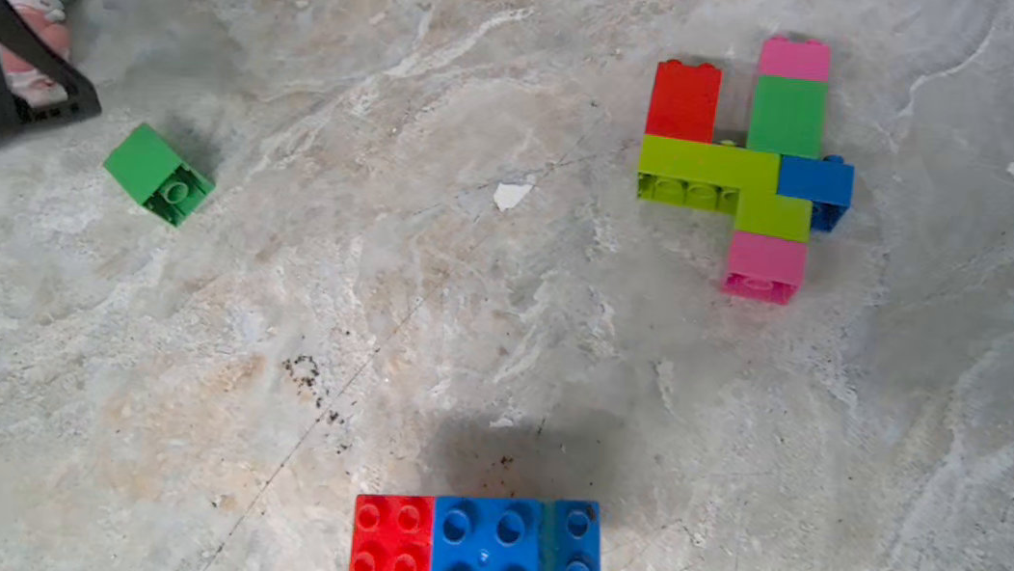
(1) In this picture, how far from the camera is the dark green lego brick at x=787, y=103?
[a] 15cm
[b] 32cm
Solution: b
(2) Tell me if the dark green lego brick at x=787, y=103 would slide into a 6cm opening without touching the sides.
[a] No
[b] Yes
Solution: b
